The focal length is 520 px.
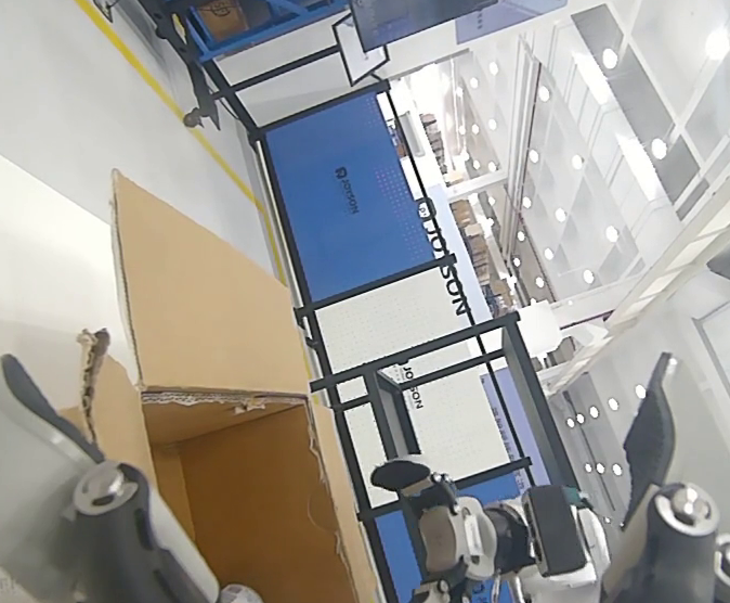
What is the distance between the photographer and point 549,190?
523.3 cm

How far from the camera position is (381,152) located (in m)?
3.866

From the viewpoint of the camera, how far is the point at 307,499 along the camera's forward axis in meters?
0.532

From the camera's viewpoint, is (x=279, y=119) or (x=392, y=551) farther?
(x=279, y=119)

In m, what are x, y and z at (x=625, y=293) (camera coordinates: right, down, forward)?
(2.727, -0.093, 5.235)

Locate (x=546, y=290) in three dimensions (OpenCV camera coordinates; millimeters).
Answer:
(1897, -122, 5322)

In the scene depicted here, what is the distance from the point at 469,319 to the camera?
334.1 cm

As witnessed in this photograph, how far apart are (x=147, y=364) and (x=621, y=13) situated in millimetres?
5146

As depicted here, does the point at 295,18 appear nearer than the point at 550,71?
Yes

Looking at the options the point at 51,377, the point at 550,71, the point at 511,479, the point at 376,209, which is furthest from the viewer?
the point at 550,71

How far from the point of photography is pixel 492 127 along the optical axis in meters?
4.910

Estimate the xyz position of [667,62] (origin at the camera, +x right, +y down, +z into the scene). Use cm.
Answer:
(261.5, -207.8, 434.9)

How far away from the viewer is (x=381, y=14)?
2810 millimetres

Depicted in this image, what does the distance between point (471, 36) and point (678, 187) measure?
250.2cm

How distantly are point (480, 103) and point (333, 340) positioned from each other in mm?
2782

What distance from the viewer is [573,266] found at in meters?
5.280

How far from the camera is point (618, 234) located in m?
5.126

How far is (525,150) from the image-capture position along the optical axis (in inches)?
199.40

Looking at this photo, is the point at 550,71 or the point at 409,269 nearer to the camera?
the point at 409,269

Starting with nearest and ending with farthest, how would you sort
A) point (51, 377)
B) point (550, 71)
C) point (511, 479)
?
point (51, 377), point (511, 479), point (550, 71)

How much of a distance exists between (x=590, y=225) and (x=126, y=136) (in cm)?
443.7

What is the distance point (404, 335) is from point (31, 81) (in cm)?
233.4

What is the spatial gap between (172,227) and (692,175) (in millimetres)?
5461
